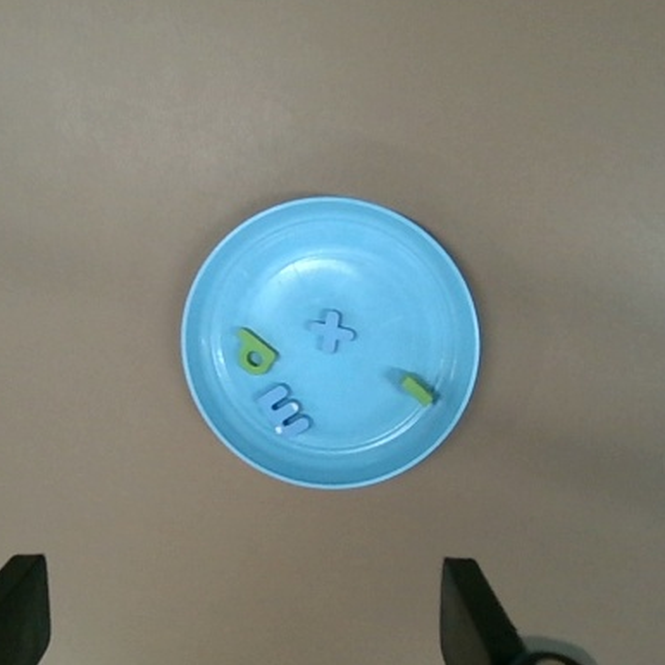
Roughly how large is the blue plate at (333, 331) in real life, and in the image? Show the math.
Physical span: about 19.9 cm
Edges: (183, 342), (478, 342)
Span in pixels = 478 - 183 = 295 px
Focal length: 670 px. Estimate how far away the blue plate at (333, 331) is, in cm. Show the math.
Depth = focal length * physical span / span in pixels = 670 * 19.9 / 295 = 45.2 cm
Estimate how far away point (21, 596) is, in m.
0.135
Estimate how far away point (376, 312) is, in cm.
45.9
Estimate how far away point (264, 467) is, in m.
0.470
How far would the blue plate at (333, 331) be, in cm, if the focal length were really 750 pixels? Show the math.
Depth = focal length * physical span / span in pixels = 750 * 19.9 / 295 = 50.6 cm
